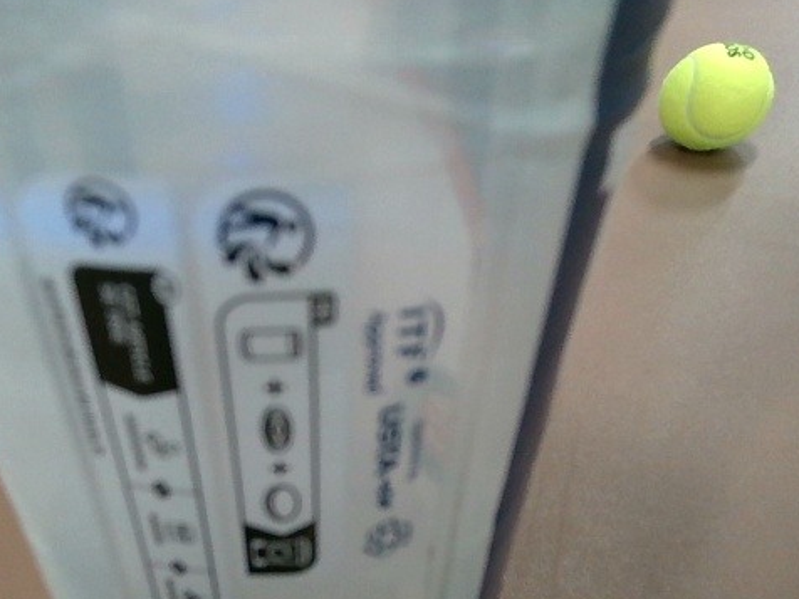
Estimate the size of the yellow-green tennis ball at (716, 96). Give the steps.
Physical span ≈ 6.3 cm
Opposite edges: (685, 59), (748, 134)
Span in the image = √((748 - 685)² + (134 - 59)²) = 98 px
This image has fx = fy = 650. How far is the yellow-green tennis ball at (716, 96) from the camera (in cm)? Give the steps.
Distance = focal length × physical span / span in the image = 650 × 6.3 / 98 = 41.8 cm
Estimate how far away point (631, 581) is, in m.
0.229
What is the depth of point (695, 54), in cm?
41.2
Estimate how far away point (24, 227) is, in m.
0.049
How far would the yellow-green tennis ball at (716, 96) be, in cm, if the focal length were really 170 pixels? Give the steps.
Distance = focal length × physical span / span in the image = 170 × 6.3 / 98 = 10.9 cm
